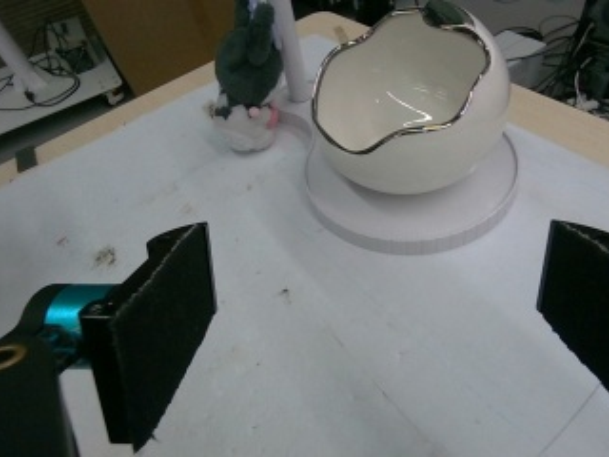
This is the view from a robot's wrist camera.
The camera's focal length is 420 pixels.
distance camera to the surface at (8, 153) (mm):
1725
shallower of the surface at (476, 208) and the plush toy seen at (246, 80):
surface at (476, 208)
depth to the surface at (191, 372) (mm):
258
the surface at (223, 56) depth value (mm):
338
the surface at (193, 54) range from camera (mm):
1803
